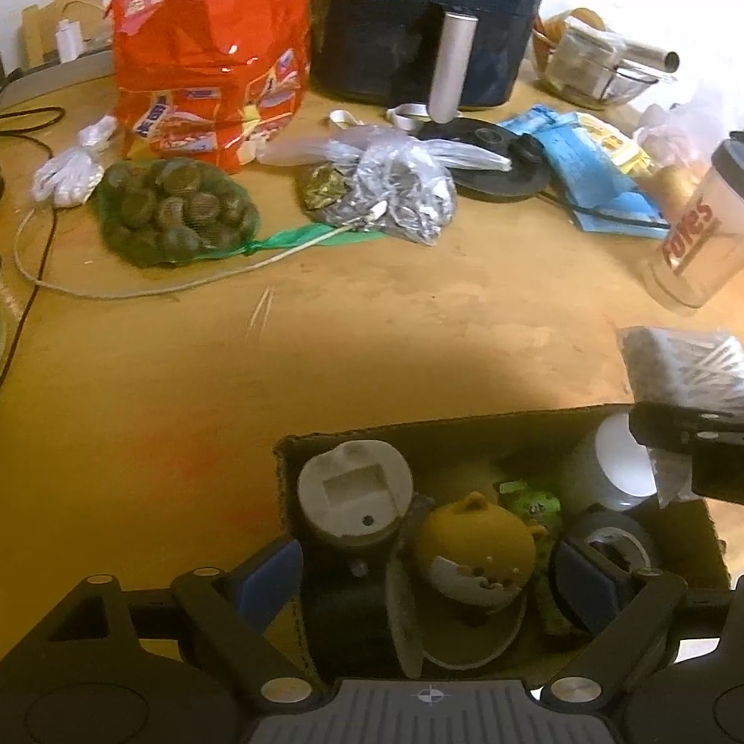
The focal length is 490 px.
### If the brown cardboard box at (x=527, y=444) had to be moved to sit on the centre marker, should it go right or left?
Left.

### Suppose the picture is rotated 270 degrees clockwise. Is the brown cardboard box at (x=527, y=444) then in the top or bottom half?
Top.

